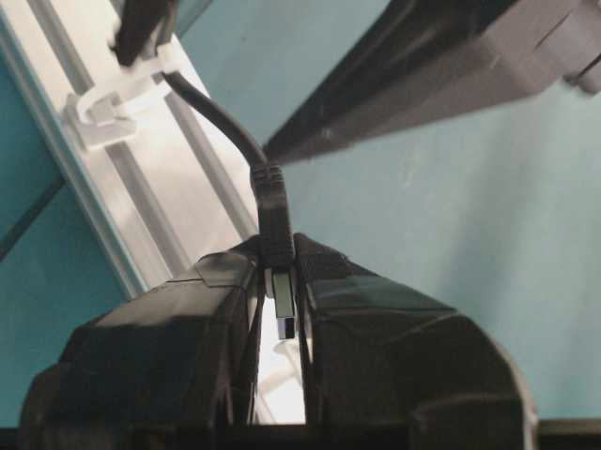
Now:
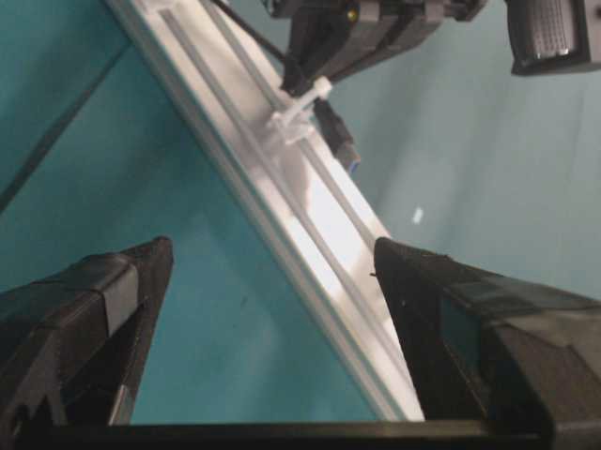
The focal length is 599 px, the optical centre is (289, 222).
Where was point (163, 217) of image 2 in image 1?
out of view
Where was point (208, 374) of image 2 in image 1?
out of view
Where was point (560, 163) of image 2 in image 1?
out of view
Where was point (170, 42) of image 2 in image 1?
[123, 203]
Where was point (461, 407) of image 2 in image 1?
on the gripper
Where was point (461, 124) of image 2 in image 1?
[568, 290]
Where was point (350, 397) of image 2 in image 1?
out of view
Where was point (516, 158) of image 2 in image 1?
out of view
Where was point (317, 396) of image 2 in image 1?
out of view
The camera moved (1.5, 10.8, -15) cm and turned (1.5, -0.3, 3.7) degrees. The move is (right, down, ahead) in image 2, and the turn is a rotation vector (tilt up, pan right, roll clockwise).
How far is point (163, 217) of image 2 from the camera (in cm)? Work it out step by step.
Same point in image 1: out of view, so can't triangulate
Estimated depth ≈ 33.7 cm
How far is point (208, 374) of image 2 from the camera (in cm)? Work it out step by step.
Same point in image 1: out of view, so can't triangulate
Estimated depth ≈ 31.3 cm
